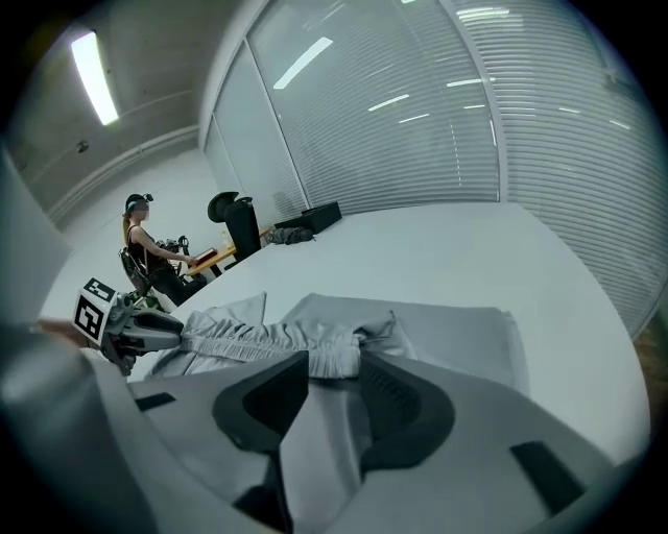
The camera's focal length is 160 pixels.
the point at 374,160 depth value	24.1 in
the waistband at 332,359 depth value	5.1 in
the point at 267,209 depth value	57.3 in
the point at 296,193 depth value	42.0 in
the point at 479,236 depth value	9.6 in
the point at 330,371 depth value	5.1 in
